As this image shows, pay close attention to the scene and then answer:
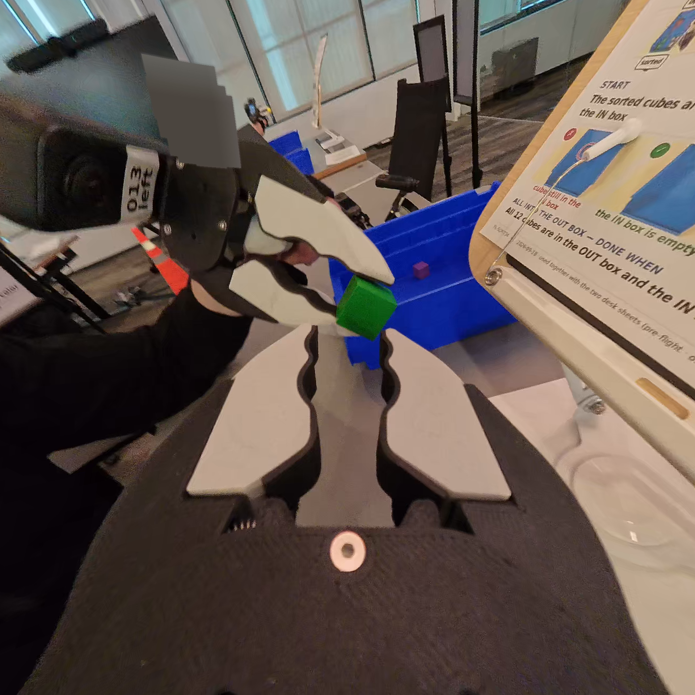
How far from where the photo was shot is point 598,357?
0.122 meters

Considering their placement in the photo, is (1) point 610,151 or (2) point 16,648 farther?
(2) point 16,648

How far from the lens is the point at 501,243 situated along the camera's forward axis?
205mm

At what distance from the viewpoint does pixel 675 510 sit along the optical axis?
0.205 metres

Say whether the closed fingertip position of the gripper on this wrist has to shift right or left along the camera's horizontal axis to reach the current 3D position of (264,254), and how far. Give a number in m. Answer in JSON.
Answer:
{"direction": "left", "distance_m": 0.058}

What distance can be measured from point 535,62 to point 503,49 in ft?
1.750

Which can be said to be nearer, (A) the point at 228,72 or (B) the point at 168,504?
(B) the point at 168,504

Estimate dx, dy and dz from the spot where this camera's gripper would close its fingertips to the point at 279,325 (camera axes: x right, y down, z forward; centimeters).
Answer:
(-12.8, -3.3, 40.0)

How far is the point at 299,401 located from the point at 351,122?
532.9cm

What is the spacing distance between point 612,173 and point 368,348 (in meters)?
0.251

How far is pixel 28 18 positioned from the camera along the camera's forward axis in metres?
3.146

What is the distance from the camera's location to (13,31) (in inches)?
125.04

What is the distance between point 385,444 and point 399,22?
5.703 m

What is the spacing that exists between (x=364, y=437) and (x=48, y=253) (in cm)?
326.4

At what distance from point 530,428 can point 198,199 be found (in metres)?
0.330

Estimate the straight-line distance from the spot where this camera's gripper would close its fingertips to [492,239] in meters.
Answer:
0.144

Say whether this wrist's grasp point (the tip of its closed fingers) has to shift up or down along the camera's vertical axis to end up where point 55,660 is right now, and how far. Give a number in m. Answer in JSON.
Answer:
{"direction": "down", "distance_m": 0.052}

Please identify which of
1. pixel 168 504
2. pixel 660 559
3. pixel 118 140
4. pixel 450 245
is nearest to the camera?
pixel 168 504

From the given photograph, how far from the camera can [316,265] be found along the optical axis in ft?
2.194

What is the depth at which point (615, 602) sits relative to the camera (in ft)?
0.157

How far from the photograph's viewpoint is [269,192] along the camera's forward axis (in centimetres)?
16.3

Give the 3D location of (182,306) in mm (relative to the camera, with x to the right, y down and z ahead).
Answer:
(-205, -51, 362)

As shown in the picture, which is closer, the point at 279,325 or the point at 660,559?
the point at 660,559

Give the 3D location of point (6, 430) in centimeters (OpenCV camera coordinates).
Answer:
(-33.8, 8.2, 28.9)

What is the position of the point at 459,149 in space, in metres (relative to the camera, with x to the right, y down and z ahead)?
(1.303, -2.313, 3.404)

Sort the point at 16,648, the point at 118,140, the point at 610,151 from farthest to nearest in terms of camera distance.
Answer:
the point at 16,648 → the point at 610,151 → the point at 118,140

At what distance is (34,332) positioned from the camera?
1108 millimetres
